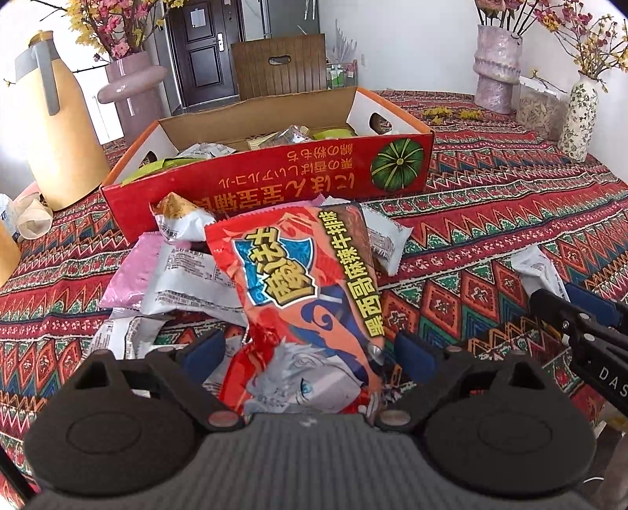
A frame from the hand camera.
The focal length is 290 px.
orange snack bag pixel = <302, 290>
